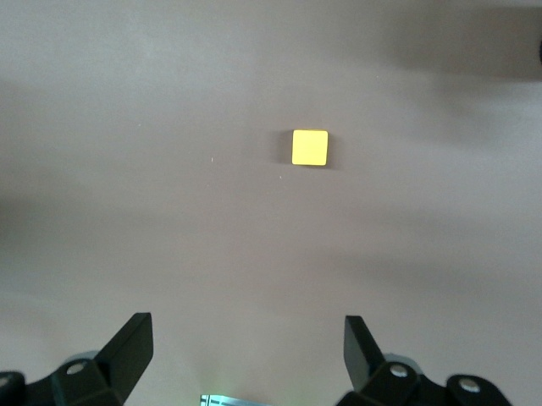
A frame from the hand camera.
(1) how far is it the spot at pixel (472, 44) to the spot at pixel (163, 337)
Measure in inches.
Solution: 28.4in
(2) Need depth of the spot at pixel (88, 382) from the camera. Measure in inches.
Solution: Roughly 4.0in.
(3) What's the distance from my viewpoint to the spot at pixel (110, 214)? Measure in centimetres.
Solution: The camera is 57.7cm from the spot at pixel (110, 214).
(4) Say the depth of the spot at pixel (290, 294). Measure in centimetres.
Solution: It's about 59.2cm away.
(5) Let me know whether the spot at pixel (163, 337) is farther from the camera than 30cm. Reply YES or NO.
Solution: YES
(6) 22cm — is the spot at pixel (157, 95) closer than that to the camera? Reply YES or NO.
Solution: NO
